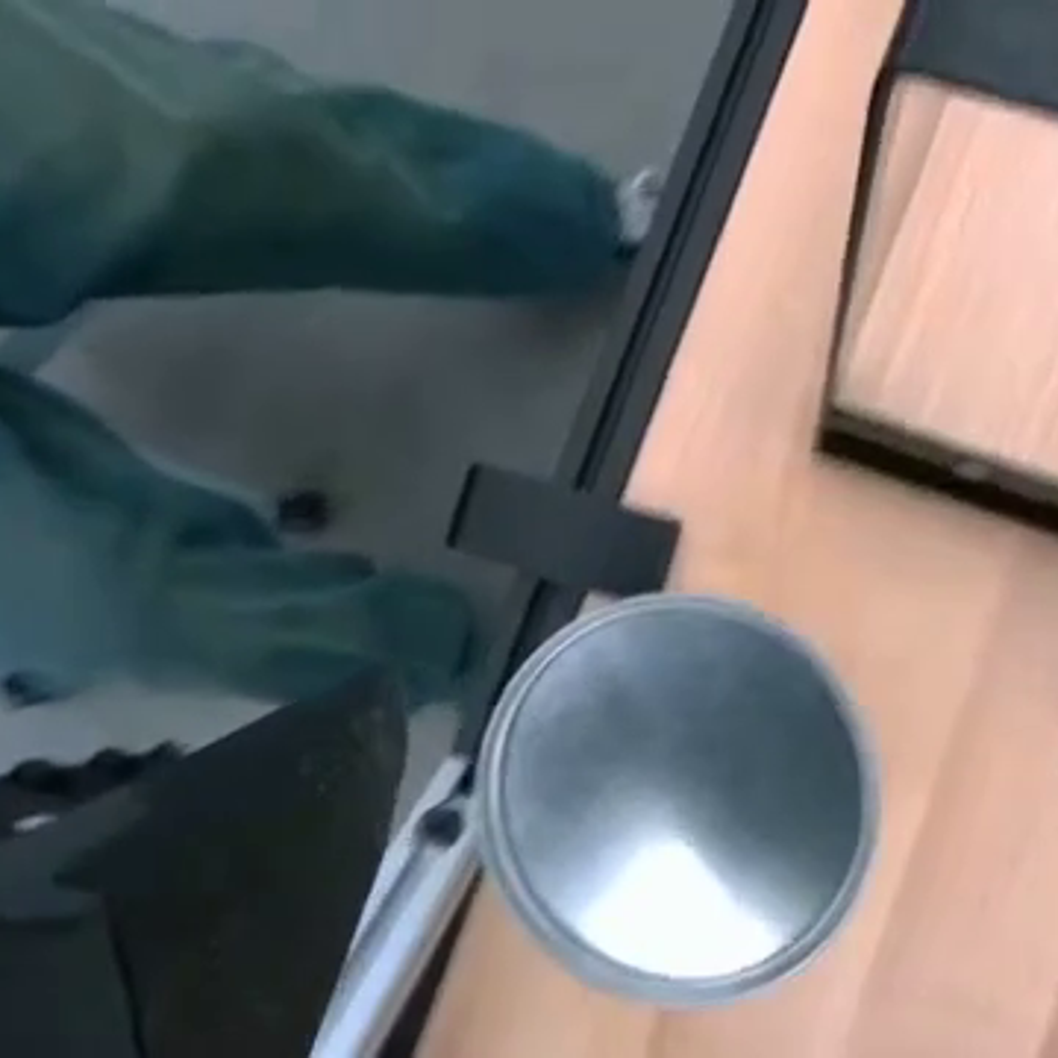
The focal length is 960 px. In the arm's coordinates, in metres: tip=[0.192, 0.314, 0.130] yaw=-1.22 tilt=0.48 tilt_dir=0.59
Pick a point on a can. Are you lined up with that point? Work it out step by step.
Can: pixel (677, 794)
Going straight down, the gripper lands at: (766, 681)
Gap right in the picture ≈ -0.016 m
Gap up in the picture ≈ -0.020 m
Picture right, in the arm's axes = (cos(yaw), sin(yaw)) = (cos(-1.22), sin(-1.22)) = (0.344, -0.939)
Picture up, in the arm's axes = (-sin(yaw), cos(yaw)) = (0.939, 0.344)
Move = gap right × picture right + gap up × picture up = -0.016 × (0.344, -0.939) + (-0.020) × (0.939, 0.344) = (-0.024, 0.008) m
New position = tip + move = (0.192, 0.314) + (-0.024, 0.008) = (0.168, 0.322) m
Length of the move = √((-0.024)² + 0.008²) = 0.025 m
Lined up (within 0.02 m)? 0.025 ≥ 0.02, so no
